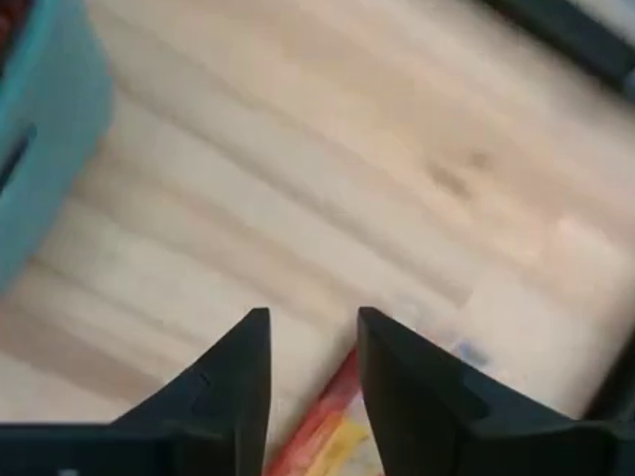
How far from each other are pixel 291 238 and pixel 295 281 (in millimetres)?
23

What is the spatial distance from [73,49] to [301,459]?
8.27 inches

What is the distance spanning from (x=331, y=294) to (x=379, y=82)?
11.5cm

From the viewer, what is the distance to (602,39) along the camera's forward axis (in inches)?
10.19

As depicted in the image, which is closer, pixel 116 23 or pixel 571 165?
pixel 116 23

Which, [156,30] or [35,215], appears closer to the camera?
[35,215]

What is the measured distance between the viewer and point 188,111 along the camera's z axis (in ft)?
0.754

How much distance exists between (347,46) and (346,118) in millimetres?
37

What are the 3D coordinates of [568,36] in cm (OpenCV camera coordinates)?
(12.9, -10.4, 25.2)

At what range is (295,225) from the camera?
24.3 cm

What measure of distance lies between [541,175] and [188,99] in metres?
0.196

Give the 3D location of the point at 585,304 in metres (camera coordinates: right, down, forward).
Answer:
(0.152, 0.038, 0.277)

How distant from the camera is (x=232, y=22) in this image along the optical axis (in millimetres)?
232

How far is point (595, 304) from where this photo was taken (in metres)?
0.278

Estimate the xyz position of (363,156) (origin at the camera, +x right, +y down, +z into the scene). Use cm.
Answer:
(2.3, -4.3, 24.8)

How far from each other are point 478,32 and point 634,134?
0.108 m

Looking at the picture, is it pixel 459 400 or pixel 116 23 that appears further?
pixel 116 23

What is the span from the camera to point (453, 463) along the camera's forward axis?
0.062m

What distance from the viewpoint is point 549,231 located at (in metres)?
0.271

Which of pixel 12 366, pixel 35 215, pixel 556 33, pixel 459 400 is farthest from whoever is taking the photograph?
pixel 556 33

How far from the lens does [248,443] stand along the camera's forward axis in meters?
0.066

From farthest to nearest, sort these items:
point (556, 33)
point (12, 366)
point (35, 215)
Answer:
1. point (556, 33)
2. point (12, 366)
3. point (35, 215)

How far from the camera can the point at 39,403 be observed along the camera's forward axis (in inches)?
8.73
